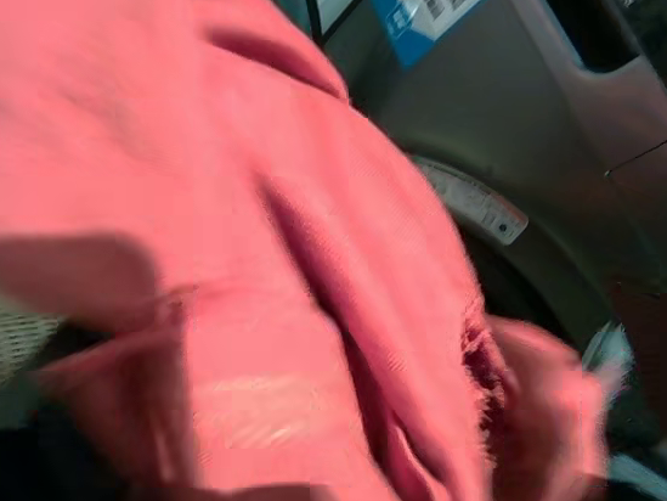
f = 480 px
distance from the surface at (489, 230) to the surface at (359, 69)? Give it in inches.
They're about 6 inches apart.
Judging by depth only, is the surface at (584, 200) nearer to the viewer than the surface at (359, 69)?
Yes
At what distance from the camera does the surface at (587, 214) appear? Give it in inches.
Maybe 10 inches.
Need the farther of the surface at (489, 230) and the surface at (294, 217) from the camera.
Farther: the surface at (489, 230)
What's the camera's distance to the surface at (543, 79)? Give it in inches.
Maybe 10 inches.
